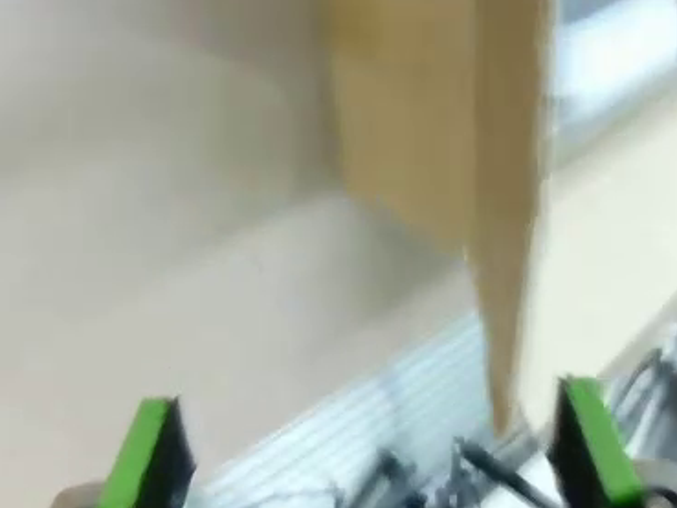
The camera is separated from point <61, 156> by 0.307 metres.
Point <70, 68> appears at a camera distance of 0.289 metres.
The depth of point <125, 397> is 0.410 metres.
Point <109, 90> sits 0.310 metres from the camera.
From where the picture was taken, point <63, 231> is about 0.327 metres away.
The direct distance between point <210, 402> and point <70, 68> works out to 0.275 metres.
